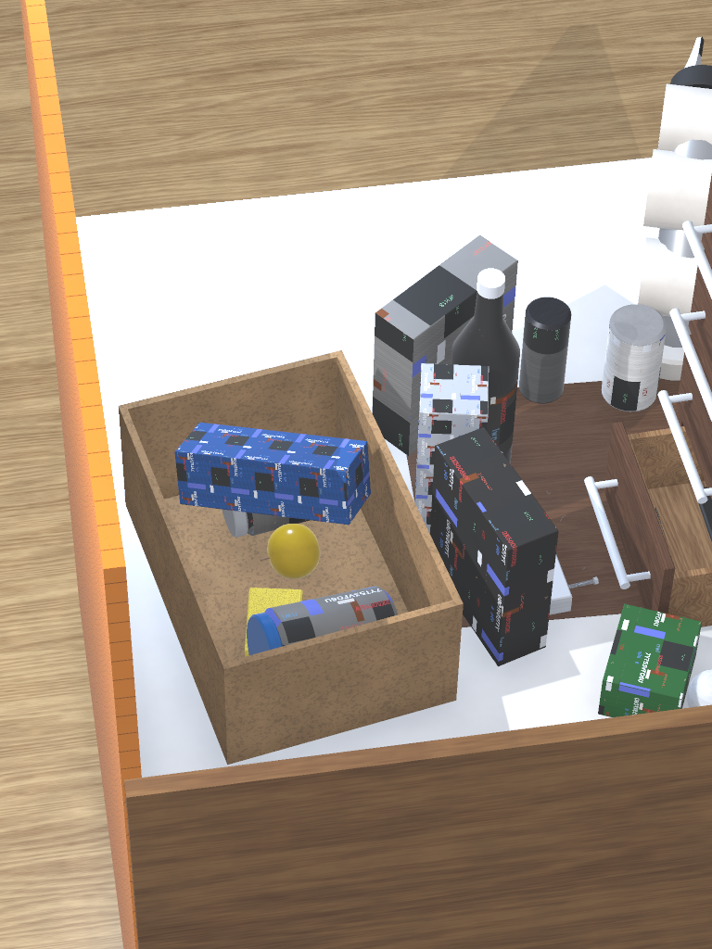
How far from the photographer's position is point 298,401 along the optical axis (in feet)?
10.363

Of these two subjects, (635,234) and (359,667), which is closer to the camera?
(359,667)

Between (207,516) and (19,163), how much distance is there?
1686mm

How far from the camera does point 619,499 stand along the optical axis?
3.143m

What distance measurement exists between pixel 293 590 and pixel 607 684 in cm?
36.2

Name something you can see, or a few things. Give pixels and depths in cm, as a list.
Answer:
- box (649,663): 298.8 cm

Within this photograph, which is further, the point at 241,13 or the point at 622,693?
the point at 241,13

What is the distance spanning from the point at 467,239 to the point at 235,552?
57.8 cm

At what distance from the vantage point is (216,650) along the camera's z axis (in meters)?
2.857

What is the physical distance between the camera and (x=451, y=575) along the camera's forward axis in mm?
3092

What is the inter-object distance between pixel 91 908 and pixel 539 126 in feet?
5.591

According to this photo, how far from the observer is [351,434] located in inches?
124.01

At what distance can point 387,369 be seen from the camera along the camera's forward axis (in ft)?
10.434

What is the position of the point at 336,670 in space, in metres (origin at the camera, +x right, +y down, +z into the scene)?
(-0.020, 0.204, 2.911)

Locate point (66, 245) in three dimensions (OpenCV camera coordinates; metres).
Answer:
(-0.283, -0.224, 2.733)

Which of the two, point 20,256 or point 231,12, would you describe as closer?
point 20,256

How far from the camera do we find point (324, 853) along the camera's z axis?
107.09 inches

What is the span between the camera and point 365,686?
9.679ft
